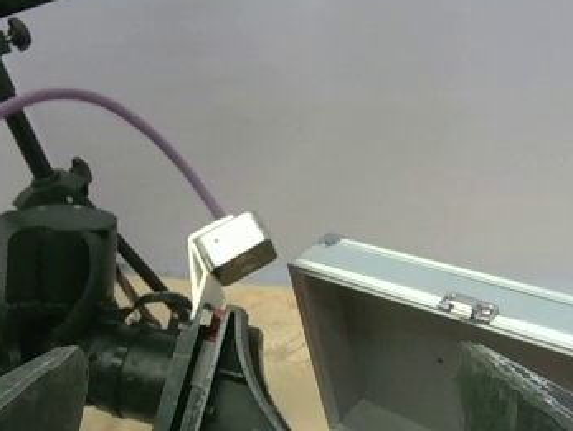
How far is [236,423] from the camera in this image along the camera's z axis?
356 millimetres

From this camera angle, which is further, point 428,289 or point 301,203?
point 301,203

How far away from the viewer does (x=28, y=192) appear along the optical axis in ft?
1.898

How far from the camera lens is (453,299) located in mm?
339

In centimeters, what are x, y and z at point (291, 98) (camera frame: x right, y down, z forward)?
(0.5, -13.4, 77.0)

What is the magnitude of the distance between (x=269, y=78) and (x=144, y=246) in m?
0.377

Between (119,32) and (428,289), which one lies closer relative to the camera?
(428,289)

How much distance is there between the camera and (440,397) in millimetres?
435

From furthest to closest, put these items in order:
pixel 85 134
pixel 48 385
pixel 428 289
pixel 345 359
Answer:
1. pixel 85 134
2. pixel 345 359
3. pixel 428 289
4. pixel 48 385

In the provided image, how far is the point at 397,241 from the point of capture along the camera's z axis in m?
0.807

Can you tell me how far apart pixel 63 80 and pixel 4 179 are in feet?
0.542

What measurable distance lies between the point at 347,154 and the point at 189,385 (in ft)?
1.509

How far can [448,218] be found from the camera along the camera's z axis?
2.494 feet

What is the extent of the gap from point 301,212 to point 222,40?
0.760ft

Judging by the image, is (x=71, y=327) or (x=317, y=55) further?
(x=317, y=55)

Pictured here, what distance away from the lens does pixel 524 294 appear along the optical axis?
33.6 centimetres

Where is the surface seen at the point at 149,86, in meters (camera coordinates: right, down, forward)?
(-0.176, -0.164, 0.849)

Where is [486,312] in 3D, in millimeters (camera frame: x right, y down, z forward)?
(101, 49, 326)

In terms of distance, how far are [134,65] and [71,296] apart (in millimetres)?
537

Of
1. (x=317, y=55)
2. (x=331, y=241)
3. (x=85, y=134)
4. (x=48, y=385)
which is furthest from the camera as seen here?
(x=85, y=134)

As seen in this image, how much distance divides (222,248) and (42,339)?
11.8 centimetres

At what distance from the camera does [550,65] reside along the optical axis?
2.072 ft

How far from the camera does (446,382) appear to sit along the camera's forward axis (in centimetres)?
42.1
